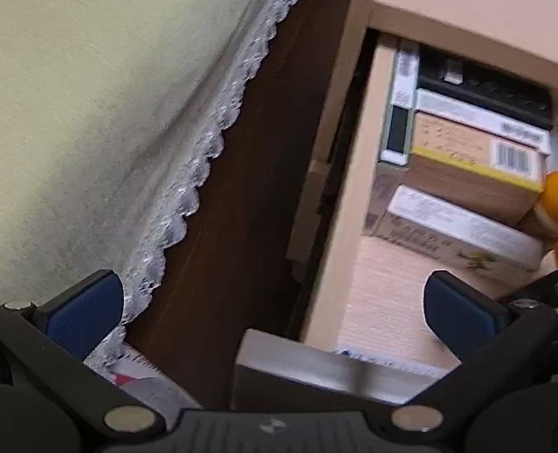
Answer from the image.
Pixel column 361, row 170 or pixel column 449, row 110, which one's closer?
pixel column 361, row 170
Could you estimate how far pixel column 265, row 399 is from the camera?
about 19.3 centimetres
Need the farther of pixel column 497, row 2 and pixel column 316, row 429 from the camera.
pixel column 497, row 2
distance camera pixel column 427, row 70
about 38.3 centimetres
Please tell me the depth of pixel column 541, row 184 as seen from the camera.
about 34.1 centimetres
How far would I have to move to get from pixel column 497, row 2 to pixel column 427, row 70 in a straight line?
about 9.9 centimetres
